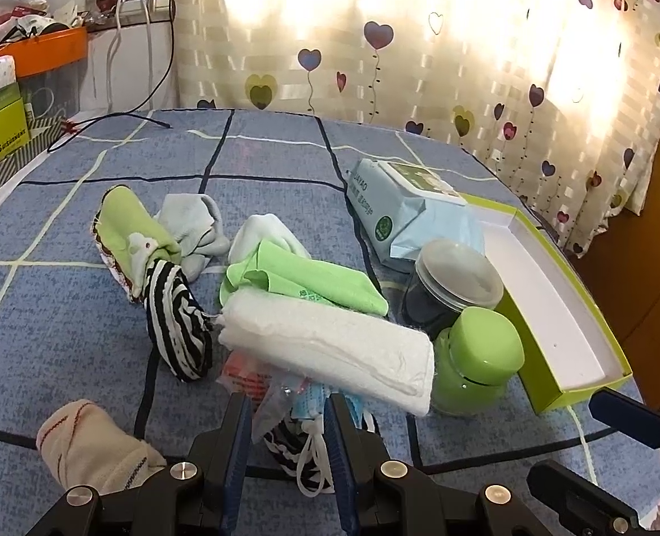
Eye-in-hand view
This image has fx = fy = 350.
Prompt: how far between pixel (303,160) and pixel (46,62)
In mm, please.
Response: roughly 533 mm

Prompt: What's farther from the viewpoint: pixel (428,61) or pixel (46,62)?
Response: pixel (428,61)

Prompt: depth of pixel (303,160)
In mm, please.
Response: roughly 470 mm

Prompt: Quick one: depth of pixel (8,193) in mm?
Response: roughly 315 mm

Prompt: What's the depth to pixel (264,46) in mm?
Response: roughly 567 mm

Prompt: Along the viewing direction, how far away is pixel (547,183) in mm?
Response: roughly 906 mm

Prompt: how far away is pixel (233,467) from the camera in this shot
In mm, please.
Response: roughly 72 mm

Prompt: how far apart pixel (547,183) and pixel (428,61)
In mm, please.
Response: roughly 554 mm

